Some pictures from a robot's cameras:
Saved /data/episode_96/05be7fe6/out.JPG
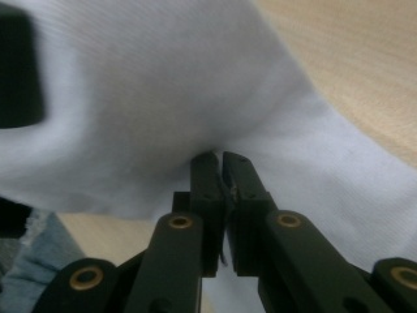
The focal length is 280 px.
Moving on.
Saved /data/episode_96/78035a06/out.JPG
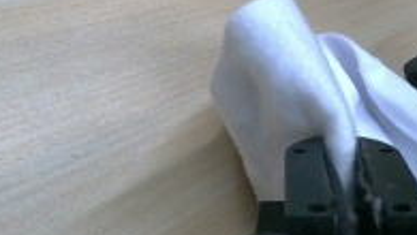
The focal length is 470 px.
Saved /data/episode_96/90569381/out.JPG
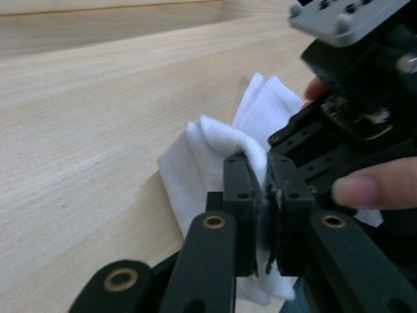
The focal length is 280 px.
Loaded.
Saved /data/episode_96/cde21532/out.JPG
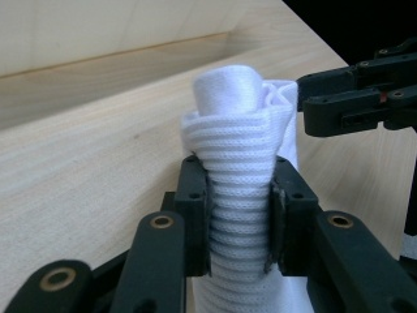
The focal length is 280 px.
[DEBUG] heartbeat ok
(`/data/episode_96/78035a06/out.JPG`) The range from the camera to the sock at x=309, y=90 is 104 mm.
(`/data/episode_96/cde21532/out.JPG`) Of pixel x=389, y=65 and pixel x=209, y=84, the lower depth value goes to pixel x=209, y=84.
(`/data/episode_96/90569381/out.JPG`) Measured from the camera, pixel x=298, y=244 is 77 mm away.
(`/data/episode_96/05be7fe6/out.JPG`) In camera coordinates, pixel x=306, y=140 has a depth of 103 mm.
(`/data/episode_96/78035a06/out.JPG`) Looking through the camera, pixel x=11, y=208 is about 125 mm away.
